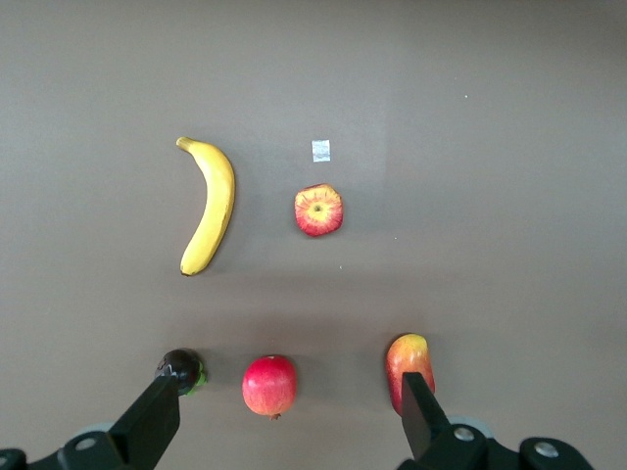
1. If the apple at <318, 211> got shoved toward the elongated fruit at <217, 168>, would it move to the right from the camera's view?
No
2. Does moving the elongated fruit at <217, 168> rightward, as the camera sees it, eat into the gap between it and the apple at <318, 211>?
Yes
